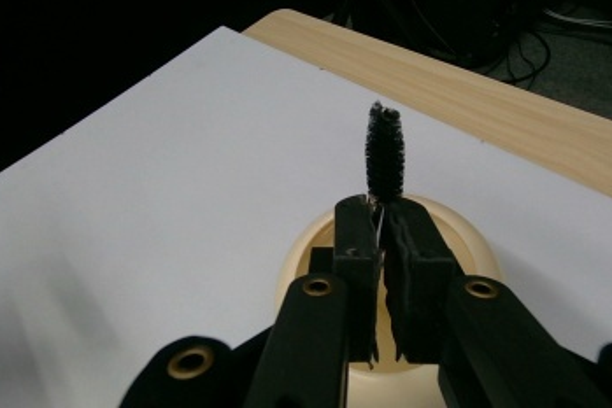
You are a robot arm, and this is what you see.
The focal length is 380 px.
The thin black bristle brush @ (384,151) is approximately 10 mm in width.
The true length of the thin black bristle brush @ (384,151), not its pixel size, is 27 mm.
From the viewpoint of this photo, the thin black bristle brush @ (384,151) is 100 mm away.
